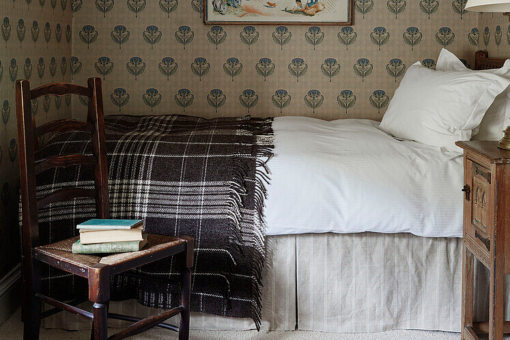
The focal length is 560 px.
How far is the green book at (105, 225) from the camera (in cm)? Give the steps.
Edges: (76, 225), (142, 223)
True size ≈ 22.4 cm
Size in pixels = √((142 - 76)² + (225 - 223)²) = 66 px
Distance from the camera = focal length × true size / size in pixels = 560 × 22.4 / 66 = 190.1 cm
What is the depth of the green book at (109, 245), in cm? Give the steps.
Edges: (71, 249), (147, 242)
True size ≈ 25.5 cm
Size in pixels = √((147 - 71)² + (249 - 242)²) = 76 px
Distance from the camera = focal length × true size / size in pixels = 560 × 25.5 / 76 = 187.9 cm
